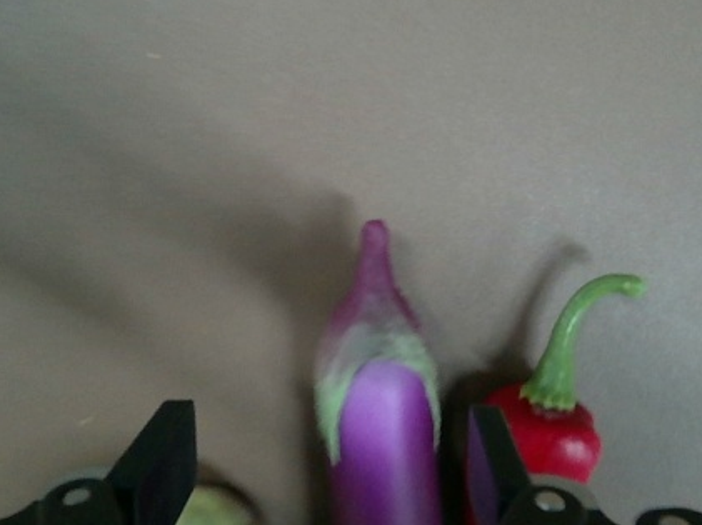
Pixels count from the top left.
If this photo were rotated 90 degrees counterclockwise, would the eggplant at column 382, row 472 be below or above the chili at column 554, row 429? below
If the arm must stay on the far side of the chili at column 554, row 429 from the eggplant at column 382, row 472, which side of the chili at column 554, row 429 should it be on, right or left? right
